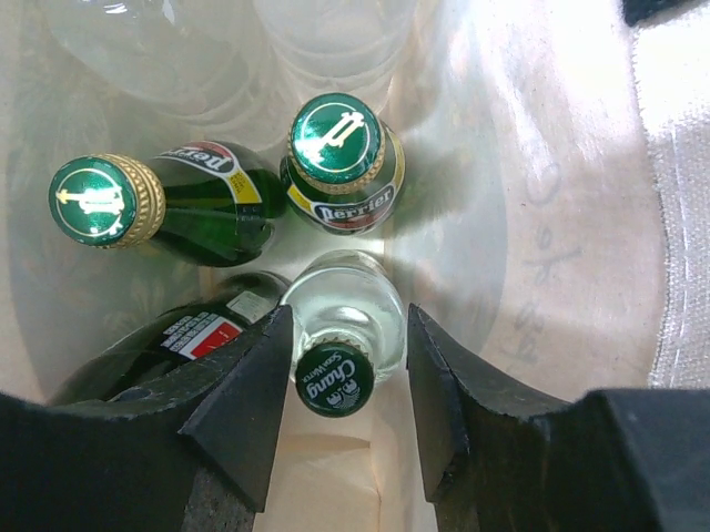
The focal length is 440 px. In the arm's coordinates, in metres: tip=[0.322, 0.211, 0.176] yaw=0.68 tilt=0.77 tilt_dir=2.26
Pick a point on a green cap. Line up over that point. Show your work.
Green cap: at (334, 371)
Where the gripper would land: (351, 302)
Gap right in the image ~ -0.004 m
Gap up in the image ~ -0.018 m
Image right, in the arm's axes = (cos(yaw), sin(yaw)) = (cos(0.68), sin(0.68)) = (0.778, 0.629)
Image up, in the arm's axes = (-sin(yaw), cos(yaw)) = (-0.629, 0.778)
Move = gap right * image right + gap up * image up = -0.004 * (0.778, 0.629) + (-0.018) * (-0.629, 0.778) = (0.008, -0.017) m
Goal = tip + move = (0.322, 0.211) + (0.008, -0.017) = (0.330, 0.194) m
Length of the move = sqrt(0.008**2 + (-0.017)**2) = 0.019 m
Already lined up (within 0.02 m)? 0.019 < 0.02, so yes
